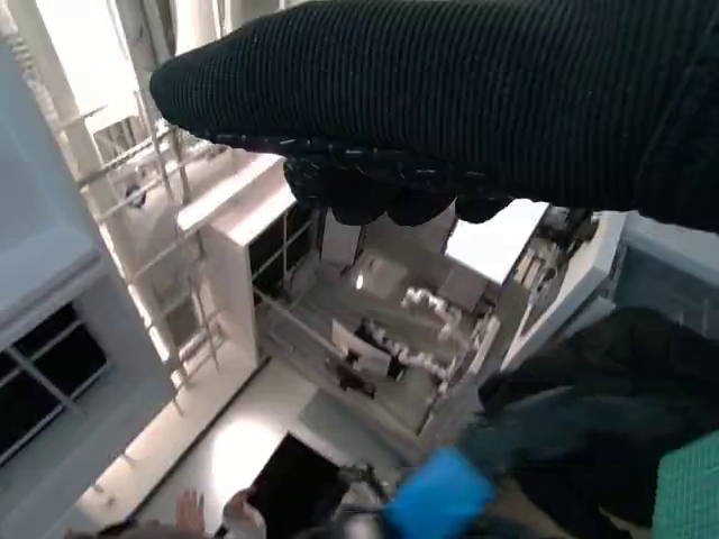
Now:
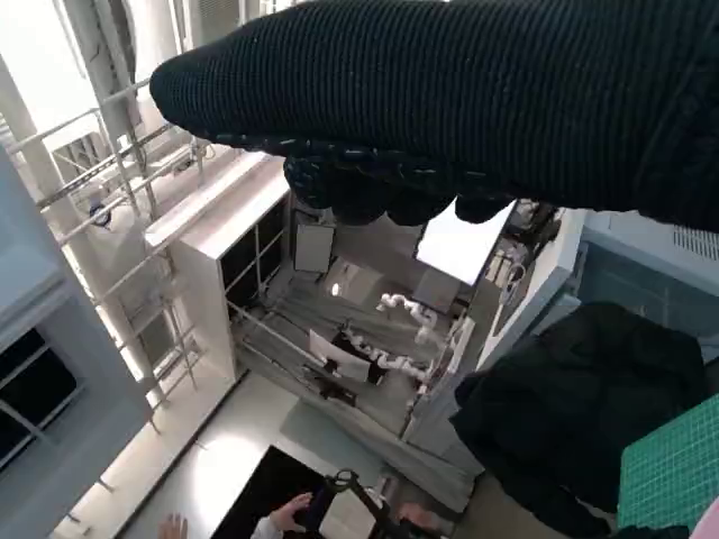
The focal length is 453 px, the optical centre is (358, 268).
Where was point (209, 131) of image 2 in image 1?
on the gripper
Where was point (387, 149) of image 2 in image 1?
on the gripper
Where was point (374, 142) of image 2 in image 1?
on the gripper
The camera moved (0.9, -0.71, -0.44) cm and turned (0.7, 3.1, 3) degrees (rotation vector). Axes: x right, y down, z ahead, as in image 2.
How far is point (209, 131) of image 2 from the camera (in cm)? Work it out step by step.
Same point in image 1: it moves with the camera, so can't triangulate
Depth by eye ≈ 8.2 cm
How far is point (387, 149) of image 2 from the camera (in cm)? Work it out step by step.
Same point in image 1: it moves with the camera, so can't triangulate
Depth by eye ≈ 7.0 cm
